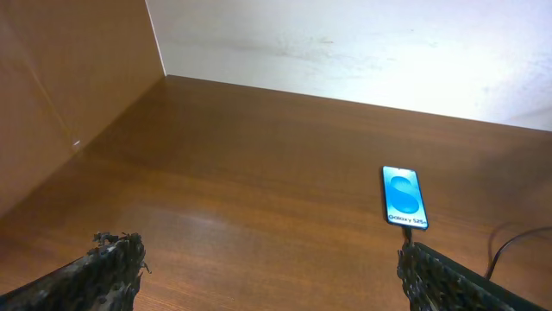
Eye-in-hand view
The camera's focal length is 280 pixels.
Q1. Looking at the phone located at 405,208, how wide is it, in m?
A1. 0.078 metres

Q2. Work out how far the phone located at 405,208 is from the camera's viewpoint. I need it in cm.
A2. 55.4 centimetres

